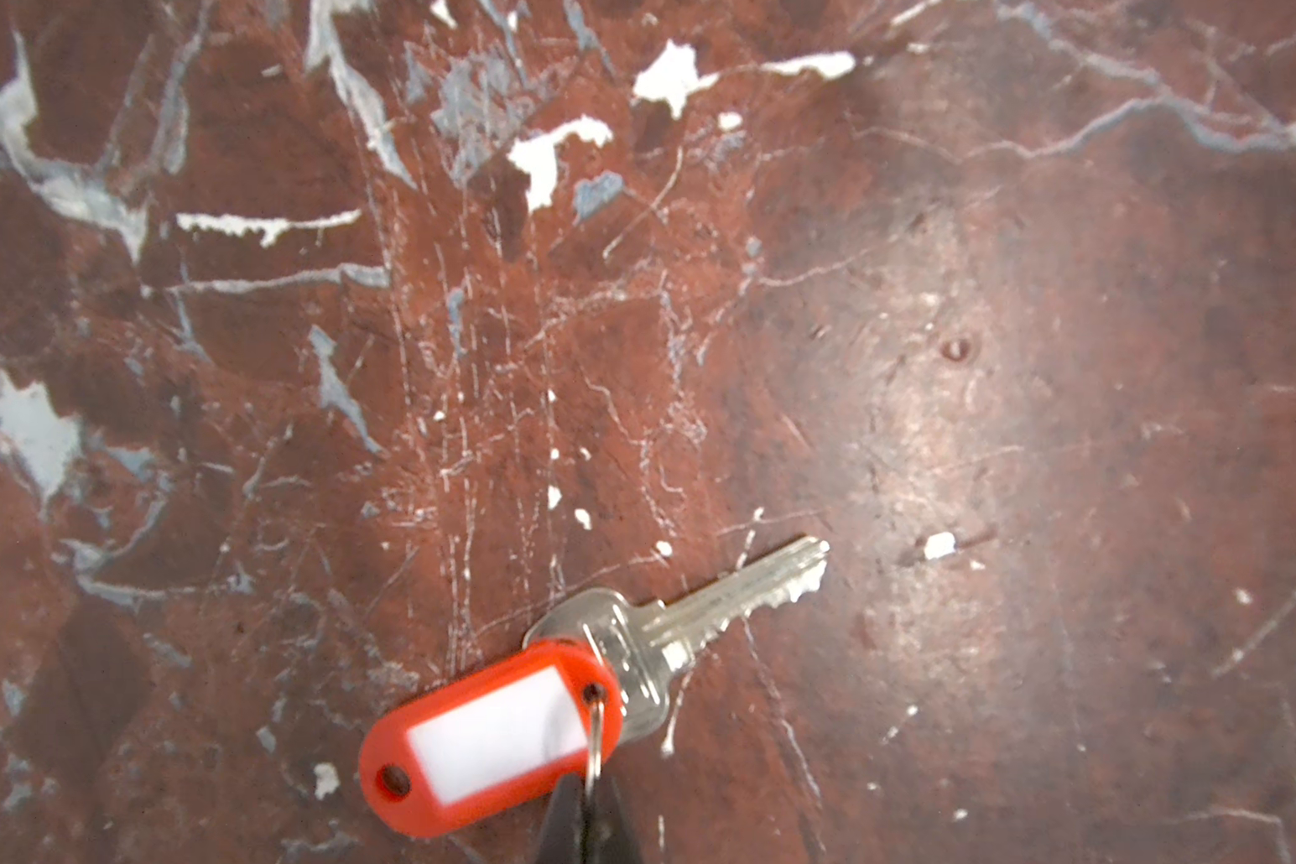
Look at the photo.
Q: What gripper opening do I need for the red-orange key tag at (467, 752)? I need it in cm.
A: 2.3 centimeters
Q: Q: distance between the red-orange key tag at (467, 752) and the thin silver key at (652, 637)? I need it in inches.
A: 1.4 inches
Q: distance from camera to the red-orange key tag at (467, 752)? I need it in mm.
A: 97 millimeters
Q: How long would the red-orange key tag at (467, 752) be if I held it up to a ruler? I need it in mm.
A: 48 millimeters
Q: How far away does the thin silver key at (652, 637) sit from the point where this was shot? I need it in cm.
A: 9.7 centimeters
